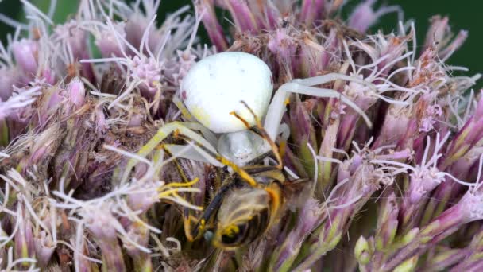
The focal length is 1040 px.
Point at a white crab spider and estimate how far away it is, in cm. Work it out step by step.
Position in the image: (226, 99)
Opposite edges: (128, 164), (369, 83)
Size in the image = sqrt((369 - 128)^2 + (164 - 83)^2) = 254 px
True size: about 2.1 cm
Depth = focal length * true size / size in the image = 1040 * 2.1 / 254 = 8.6 cm
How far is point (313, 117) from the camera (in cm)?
9.1
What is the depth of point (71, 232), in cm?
8.4
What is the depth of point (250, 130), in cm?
8.7
